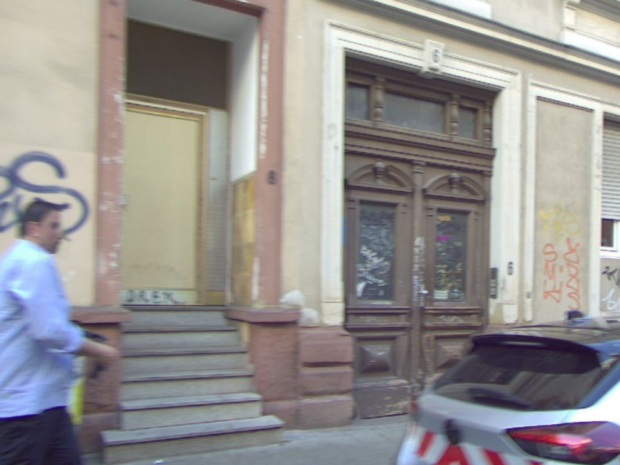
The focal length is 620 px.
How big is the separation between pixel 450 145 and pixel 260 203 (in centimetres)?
252

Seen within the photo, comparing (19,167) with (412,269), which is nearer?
(19,167)

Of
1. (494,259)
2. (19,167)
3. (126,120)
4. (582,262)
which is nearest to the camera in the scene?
(19,167)

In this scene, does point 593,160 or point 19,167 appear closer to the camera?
point 19,167

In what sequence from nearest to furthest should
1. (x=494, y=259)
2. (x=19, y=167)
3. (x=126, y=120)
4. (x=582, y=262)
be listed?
(x=19, y=167) < (x=126, y=120) < (x=494, y=259) < (x=582, y=262)

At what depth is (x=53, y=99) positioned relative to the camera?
5257 millimetres

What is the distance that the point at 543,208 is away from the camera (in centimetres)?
737

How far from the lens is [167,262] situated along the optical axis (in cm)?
654

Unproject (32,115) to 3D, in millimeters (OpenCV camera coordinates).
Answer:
(-2123, -857, 5208)

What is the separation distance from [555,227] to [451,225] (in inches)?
52.1

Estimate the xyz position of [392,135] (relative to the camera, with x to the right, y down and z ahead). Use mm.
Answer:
(891, -992, 6653)

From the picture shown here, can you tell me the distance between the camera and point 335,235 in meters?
6.18

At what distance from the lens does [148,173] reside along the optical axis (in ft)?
21.5

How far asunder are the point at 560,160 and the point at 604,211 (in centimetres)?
116

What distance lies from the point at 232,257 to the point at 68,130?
6.91 ft

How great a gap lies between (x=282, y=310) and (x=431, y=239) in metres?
2.25

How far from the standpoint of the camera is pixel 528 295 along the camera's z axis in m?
7.23

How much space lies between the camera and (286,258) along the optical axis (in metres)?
5.97

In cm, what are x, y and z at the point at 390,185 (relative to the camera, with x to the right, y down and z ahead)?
(88, -49, 668)

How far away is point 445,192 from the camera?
23.0ft

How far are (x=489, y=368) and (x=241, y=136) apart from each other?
4.00 metres

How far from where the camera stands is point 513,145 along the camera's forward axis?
716 centimetres

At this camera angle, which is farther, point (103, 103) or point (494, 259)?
point (494, 259)
